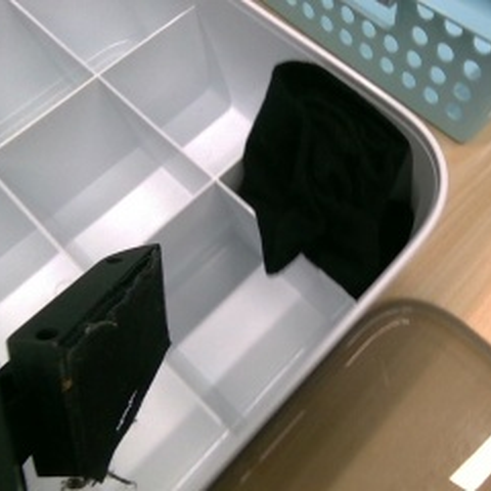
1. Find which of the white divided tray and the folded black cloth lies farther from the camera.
the white divided tray
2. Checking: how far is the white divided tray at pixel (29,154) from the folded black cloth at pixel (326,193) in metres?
0.141 metres
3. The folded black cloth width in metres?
0.067 metres
